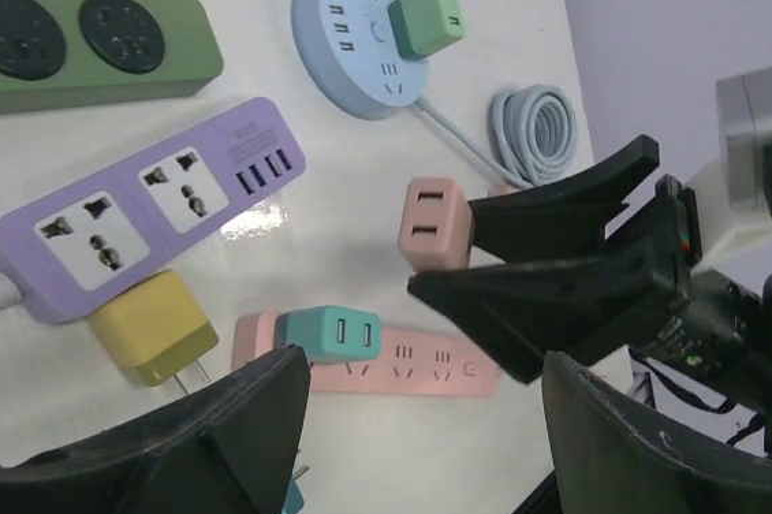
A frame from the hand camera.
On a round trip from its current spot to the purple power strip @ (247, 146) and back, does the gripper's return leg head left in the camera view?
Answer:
no
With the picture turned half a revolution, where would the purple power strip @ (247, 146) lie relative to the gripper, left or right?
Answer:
right
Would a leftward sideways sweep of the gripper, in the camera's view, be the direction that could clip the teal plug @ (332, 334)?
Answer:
yes
